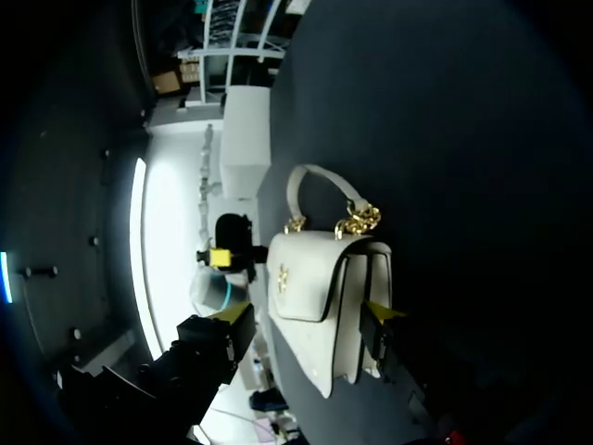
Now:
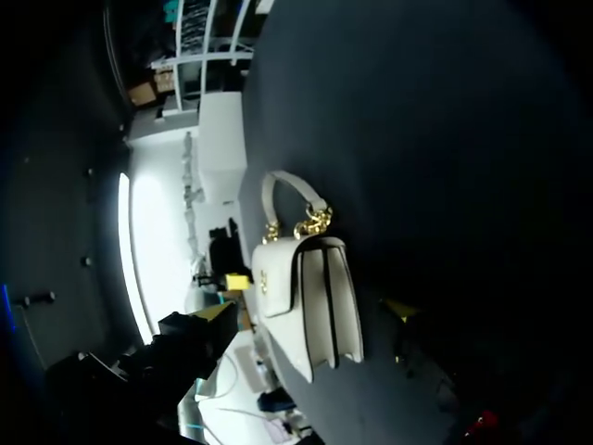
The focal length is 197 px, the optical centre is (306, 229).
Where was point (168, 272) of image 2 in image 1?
[175, 261]
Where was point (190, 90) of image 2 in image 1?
[214, 83]
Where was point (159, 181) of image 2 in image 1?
[176, 170]
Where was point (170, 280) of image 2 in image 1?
[177, 269]
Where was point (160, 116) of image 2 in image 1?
[183, 106]
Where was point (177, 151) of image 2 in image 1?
[197, 142]
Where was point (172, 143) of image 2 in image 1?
[193, 134]
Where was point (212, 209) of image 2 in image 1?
[228, 204]
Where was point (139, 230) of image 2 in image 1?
[151, 216]
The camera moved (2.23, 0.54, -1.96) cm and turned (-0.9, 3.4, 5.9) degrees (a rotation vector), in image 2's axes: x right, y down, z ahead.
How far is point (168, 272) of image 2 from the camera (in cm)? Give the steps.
Same point in image 1: (175, 261)
Lens distortion: too large to triangulate
Depth ≈ 239.9 cm
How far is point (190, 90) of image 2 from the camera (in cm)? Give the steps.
Same point in image 1: (214, 83)
Lens distortion: too large to triangulate
Depth ≈ 240.3 cm
